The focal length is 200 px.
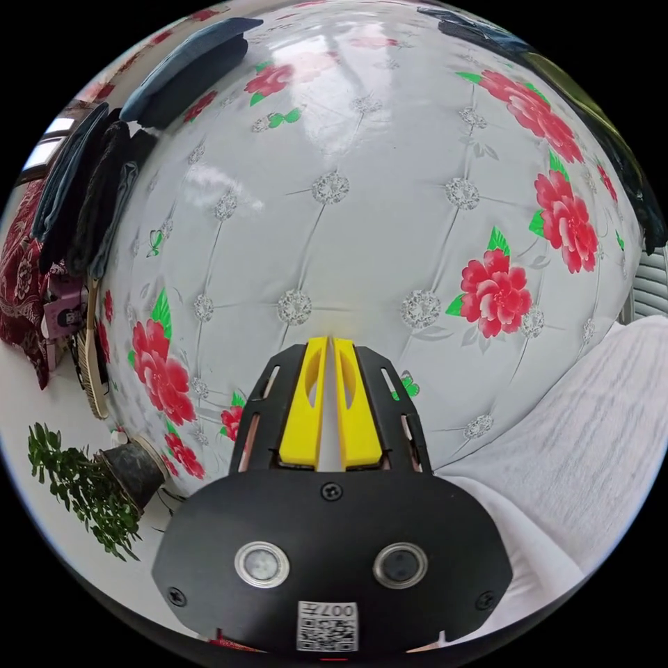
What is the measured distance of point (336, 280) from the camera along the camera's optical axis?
206mm

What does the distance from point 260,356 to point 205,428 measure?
0.783ft

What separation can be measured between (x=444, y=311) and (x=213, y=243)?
30.8cm

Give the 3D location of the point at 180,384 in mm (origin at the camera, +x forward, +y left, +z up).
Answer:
(303, 306, -89)

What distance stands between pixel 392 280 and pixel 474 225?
11.6 centimetres

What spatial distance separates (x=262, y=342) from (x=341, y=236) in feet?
0.523

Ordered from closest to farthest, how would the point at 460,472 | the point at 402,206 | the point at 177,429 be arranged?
the point at 402,206, the point at 460,472, the point at 177,429

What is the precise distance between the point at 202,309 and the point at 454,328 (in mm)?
339

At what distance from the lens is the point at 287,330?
0.760ft

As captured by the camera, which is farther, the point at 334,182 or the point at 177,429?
the point at 177,429

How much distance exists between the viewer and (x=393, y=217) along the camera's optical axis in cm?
17.8

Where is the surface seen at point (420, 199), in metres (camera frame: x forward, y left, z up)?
(0.166, -0.090, 0.149)

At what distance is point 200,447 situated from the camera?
345mm

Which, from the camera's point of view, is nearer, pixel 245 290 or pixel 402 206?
pixel 402 206

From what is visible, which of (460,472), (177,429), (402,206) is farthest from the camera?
(177,429)

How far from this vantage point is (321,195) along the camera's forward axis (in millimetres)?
185

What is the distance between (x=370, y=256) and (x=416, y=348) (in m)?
0.112

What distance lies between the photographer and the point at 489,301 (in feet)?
0.580

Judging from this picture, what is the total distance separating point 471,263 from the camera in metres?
0.172

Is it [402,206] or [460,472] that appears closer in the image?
[402,206]

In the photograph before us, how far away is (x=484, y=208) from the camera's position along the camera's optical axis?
0.493 feet

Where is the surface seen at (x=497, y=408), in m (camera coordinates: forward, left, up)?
(0.198, -0.217, -0.094)

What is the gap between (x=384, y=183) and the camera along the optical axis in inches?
6.64
